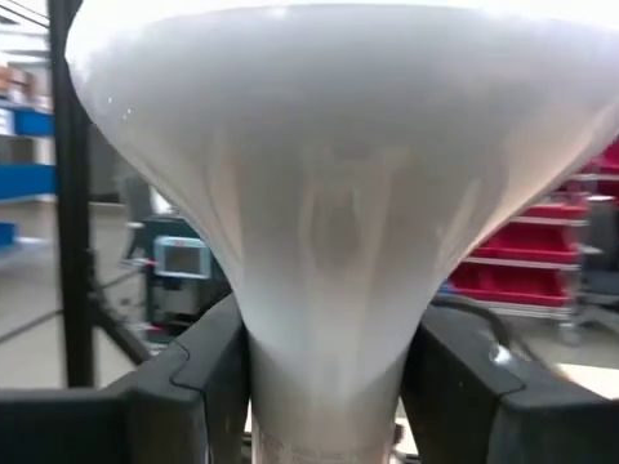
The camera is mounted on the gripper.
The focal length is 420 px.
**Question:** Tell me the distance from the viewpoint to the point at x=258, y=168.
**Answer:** I'd say 0.06 metres.

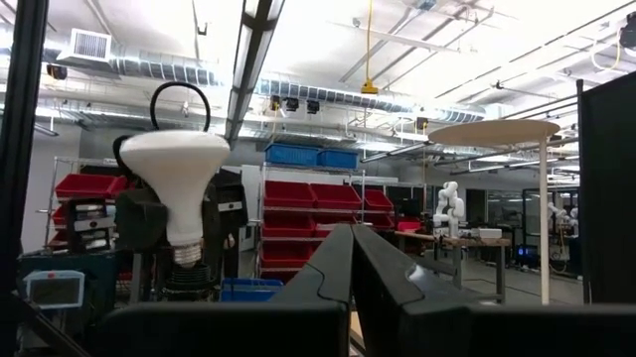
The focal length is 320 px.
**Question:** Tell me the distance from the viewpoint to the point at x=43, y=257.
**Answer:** I'd say 1.88 metres.

